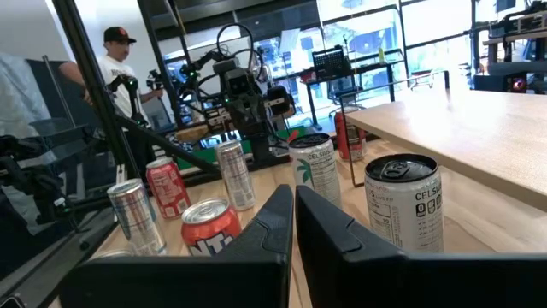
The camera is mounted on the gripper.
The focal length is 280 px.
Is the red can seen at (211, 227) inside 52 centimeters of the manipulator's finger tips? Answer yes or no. Yes
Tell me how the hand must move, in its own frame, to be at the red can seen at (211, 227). 7.7 centimeters left, 13.0 centimeters down, 16.2 centimeters forward
